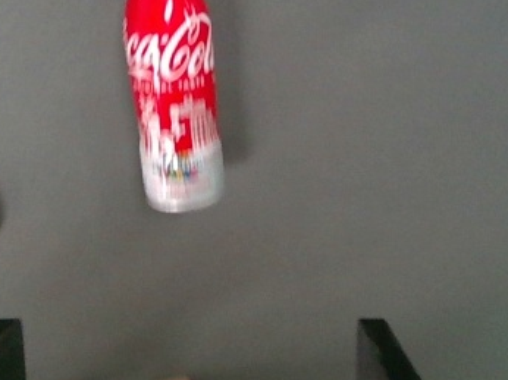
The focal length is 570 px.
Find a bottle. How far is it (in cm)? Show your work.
Position in the image: (169, 55)
Opposite edges: (125, 52), (213, 45)
Apparent size = √((213 − 125)² + (52 − 45)²) = 88 px
Physical size ≈ 5.1 cm
Depth = focal length × physical size / apparent size = 570 × 5.1 / 88 = 33.0 cm
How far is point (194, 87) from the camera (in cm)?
32.6
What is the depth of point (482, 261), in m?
0.436
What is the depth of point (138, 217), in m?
0.399
